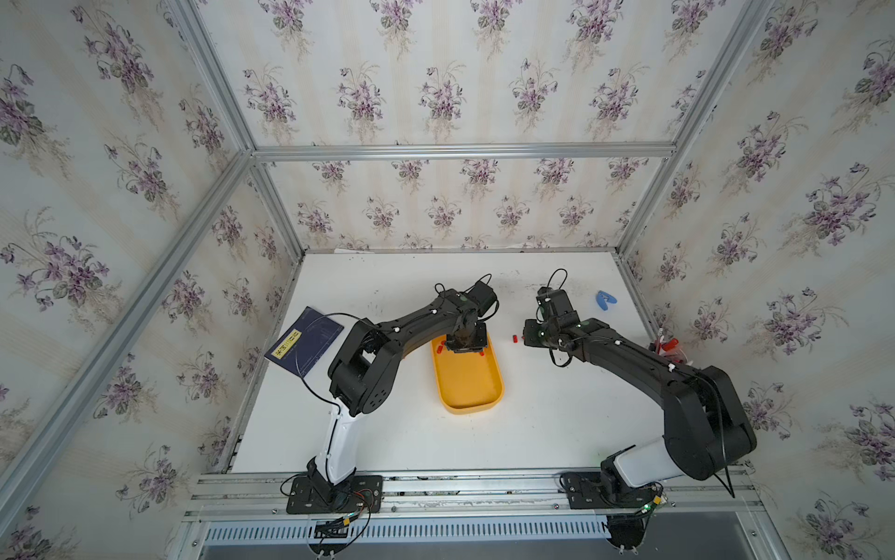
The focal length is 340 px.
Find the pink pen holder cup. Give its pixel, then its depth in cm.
(669, 347), 86.1 cm
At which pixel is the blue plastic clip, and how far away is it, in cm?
(602, 297), 108.2 cm
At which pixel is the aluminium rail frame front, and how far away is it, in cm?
(517, 497), 74.9 cm
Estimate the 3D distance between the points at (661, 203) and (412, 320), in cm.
93.0
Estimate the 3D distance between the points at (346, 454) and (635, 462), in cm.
51.4
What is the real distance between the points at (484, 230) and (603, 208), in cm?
40.8
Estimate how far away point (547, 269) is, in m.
1.187
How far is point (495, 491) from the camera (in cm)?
76.5
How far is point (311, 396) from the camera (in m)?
0.495
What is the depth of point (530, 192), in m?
1.113
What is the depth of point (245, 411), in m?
0.917
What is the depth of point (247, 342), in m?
0.968
